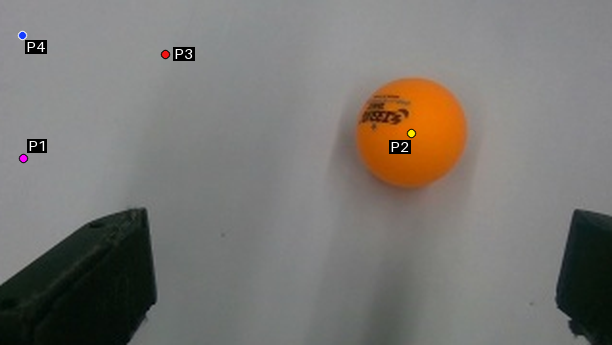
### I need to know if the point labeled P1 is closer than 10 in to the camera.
yes

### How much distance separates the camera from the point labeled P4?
Seen from the camera, the point labeled P4 lies at a depth of 8.8 in.

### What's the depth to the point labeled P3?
The estimated depth of the point labeled P3 from the camera is 8.2 in.

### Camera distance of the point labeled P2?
The camera sees the point labeled P2 at a depth of 5.5 in.

